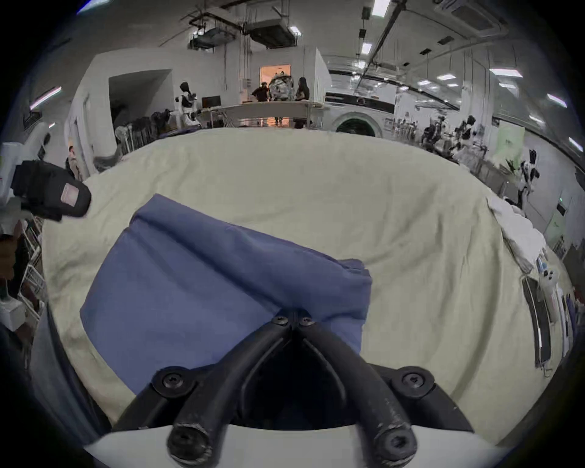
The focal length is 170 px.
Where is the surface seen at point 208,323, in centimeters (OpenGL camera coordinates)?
(-6.0, -6.4, -10.4)

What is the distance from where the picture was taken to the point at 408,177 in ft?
1.074

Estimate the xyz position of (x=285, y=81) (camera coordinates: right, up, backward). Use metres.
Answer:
(-0.059, 1.263, -1.073)

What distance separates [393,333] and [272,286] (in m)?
0.110

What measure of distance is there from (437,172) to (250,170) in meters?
0.551

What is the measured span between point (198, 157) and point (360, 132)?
1362mm

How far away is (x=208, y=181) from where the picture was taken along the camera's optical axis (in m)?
0.288

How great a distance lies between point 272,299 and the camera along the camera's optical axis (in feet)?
0.378

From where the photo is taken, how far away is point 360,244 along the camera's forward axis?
17.9 cm

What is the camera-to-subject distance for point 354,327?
0.340ft

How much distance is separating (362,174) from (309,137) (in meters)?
0.345

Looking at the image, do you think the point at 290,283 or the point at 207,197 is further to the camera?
the point at 207,197

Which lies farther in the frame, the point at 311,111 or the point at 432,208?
the point at 311,111

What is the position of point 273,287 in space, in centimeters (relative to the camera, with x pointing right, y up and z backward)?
(-1.3, -3.6, -11.5)

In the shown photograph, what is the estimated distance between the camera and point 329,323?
104mm

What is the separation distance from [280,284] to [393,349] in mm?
109

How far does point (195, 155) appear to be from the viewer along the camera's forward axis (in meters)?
0.418

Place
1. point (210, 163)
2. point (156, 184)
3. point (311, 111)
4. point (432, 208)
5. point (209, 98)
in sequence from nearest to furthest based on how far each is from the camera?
point (432, 208) → point (156, 184) → point (210, 163) → point (311, 111) → point (209, 98)

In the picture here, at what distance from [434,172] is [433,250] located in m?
0.403

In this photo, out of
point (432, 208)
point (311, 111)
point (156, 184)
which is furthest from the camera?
point (311, 111)

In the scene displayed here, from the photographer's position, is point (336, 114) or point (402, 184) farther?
point (336, 114)

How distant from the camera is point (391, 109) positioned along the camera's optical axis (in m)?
1.016

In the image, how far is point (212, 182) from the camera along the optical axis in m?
0.283
